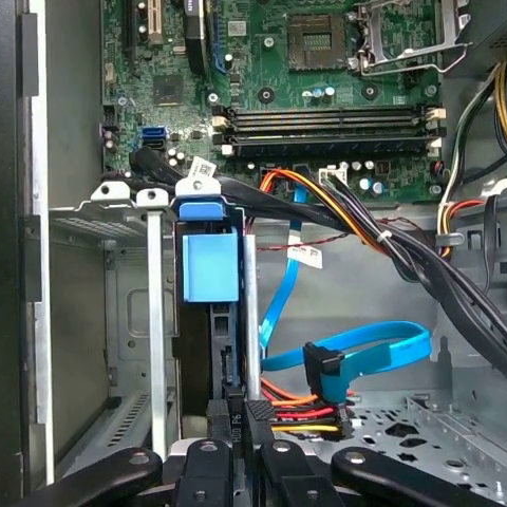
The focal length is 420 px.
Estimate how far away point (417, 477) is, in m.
0.099
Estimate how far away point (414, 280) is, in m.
0.245
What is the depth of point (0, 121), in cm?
14.8
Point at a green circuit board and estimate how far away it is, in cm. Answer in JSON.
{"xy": [136, 76], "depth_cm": 30.2}
